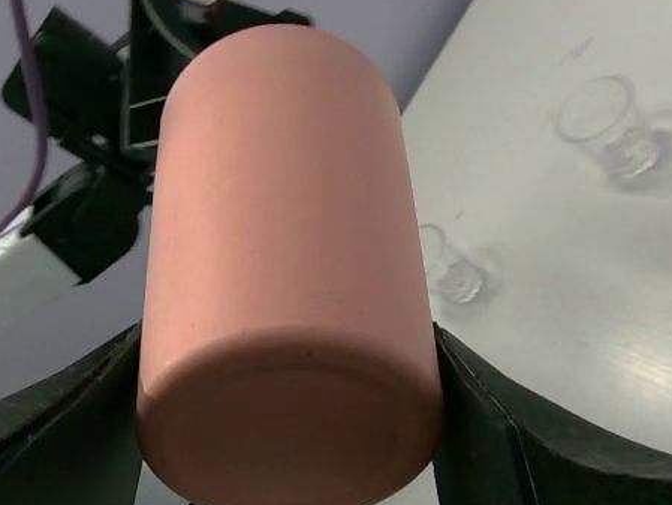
> Measure the spot at (192,384) to the spot at (14,339), straight line. Report lengths in inches. A rough figure will do. Return JSON.
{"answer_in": 29}
> How far does the camera sit from the spot at (192,384), in inches? A rough figure will do. Return JSON.
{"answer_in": 4}
> Where along the depth axis is the spot at (33,140), counting from the camera, in inches? A rough figure will do. Return JSON.
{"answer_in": 27}
